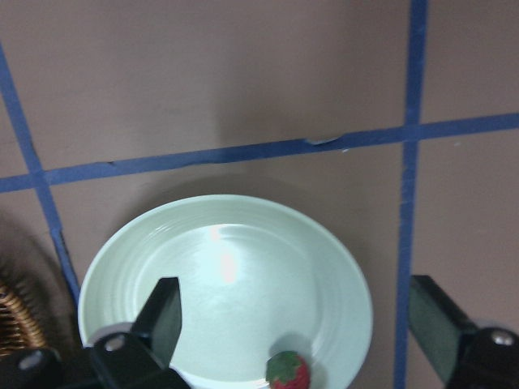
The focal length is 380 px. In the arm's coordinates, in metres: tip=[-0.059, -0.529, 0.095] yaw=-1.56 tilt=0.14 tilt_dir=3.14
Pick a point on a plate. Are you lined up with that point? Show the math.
Plate: pixel (271, 284)
Where the gripper would land: (287, 217)
Gap right in the image ≈ -0.011 m
Gap up in the image ≈ -0.057 m
Image right, in the arm's axes = (cos(yaw), sin(yaw)) = (cos(-1.56), sin(-1.56)) = (0.011, -1.000)
Image up, in the arm's axes = (-sin(yaw), cos(yaw)) = (1.000, 0.011)
Move = gap right × image right + gap up × image up = -0.011 × (0.011, -1.000) + (-0.057) × (1.000, 0.011) = (-0.057, 0.010) m
New position = tip + move = (-0.059, -0.529) + (-0.057, 0.010) = (-0.116, -0.519) m
Length of the move = √((-0.057)² + 0.010²) = 0.058 m
Lined up (within 0.02 m)? 0.058 ≥ 0.02, so no
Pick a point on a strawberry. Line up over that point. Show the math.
Strawberry: pixel (287, 369)
Where the gripper would land: (287, 217)
Gap right in the image ≈ 0.000 m
Gap up in the image ≈ -0.116 m
Image right, in the arm's axes = (cos(yaw), sin(yaw)) = (cos(-1.56), sin(-1.56)) = (0.011, -1.000)
Image up, in the arm's axes = (-sin(yaw), cos(yaw)) = (1.000, 0.011)
Move = gap right × image right + gap up × image up = 0.000 × (0.011, -1.000) + (-0.116) × (1.000, 0.011) = (-0.116, -0.001) m
New position = tip + move = (-0.059, -0.529) + (-0.116, -0.001) = (-0.175, -0.530) m
Length of the move = √((-0.116)² + (-0.001)²) = 0.116 m
Lined up before moving (within 0.02 m)? 0.116 ≥ 0.02, so no
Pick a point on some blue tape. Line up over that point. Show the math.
Blue tape: pixel (19, 121)
Where the gripper would land: (287, 217)
Gap right in the image ≈ -0.162 m
Gap up in the image ≈ 0.058 m
Image right, in the arm's axes = (cos(yaw), sin(yaw)) = (cos(-1.56), sin(-1.56)) = (0.011, -1.000)
Image up, in the arm's axes = (-sin(yaw), cos(yaw)) = (1.000, 0.011)
Move = gap right × image right + gap up × image up = -0.162 × (0.011, -1.000) + 0.058 × (1.000, 0.011) = (0.056, 0.163) m
New position = tip + move = (-0.059, -0.529) + (0.056, 0.163) = (-0.003, -0.366) m
Length of the move = √(0.056² + 0.163²) = 0.172 m
Lined up before moving (within 0.02 m)? 0.172 ≥ 0.02, so no
